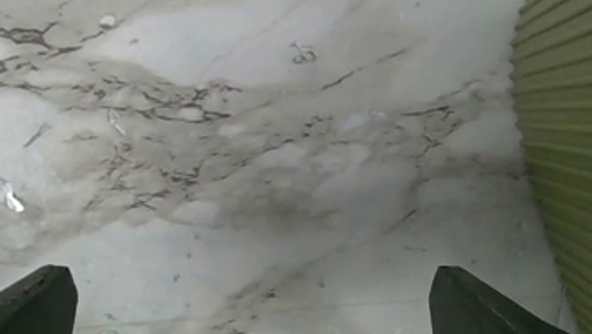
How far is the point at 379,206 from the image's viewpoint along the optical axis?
0.213 m

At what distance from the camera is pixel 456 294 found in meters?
0.129

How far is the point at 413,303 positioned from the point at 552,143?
0.062 metres

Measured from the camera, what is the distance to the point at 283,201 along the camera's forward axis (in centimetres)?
21.3

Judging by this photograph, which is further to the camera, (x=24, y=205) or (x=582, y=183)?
(x=24, y=205)

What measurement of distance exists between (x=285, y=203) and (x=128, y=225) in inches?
1.84

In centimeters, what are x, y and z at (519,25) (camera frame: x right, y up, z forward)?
(6.3, 4.0, 20.8)

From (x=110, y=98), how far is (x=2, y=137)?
34mm

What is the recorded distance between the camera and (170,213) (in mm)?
213

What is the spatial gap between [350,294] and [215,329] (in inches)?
1.64

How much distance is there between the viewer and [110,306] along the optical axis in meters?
0.214

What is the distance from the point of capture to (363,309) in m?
0.215

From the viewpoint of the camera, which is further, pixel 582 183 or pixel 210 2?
pixel 210 2

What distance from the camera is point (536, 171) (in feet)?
0.678

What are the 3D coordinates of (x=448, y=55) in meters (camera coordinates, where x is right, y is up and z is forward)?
(0.044, 0.032, 0.211)

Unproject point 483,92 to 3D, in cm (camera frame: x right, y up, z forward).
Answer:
(5.4, 2.2, 21.2)

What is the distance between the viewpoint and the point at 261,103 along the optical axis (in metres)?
0.211

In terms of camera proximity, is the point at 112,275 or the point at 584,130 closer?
the point at 584,130

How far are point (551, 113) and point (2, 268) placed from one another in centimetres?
16.2

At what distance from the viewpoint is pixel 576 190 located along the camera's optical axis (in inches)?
7.14

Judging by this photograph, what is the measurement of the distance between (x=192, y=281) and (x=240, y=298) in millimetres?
15
